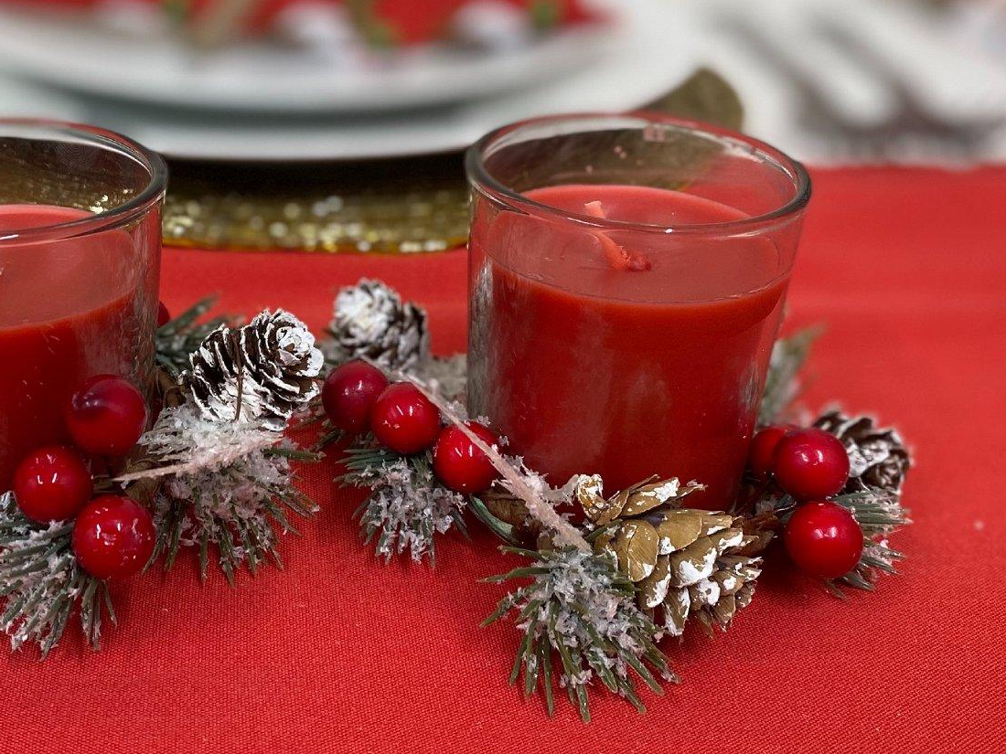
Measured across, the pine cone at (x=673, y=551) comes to 2.6 centimeters.
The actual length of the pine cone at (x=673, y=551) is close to 4.0 centimeters.
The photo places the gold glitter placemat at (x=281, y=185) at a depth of 53.2 centimeters.
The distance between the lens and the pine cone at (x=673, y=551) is 32.9 centimeters.
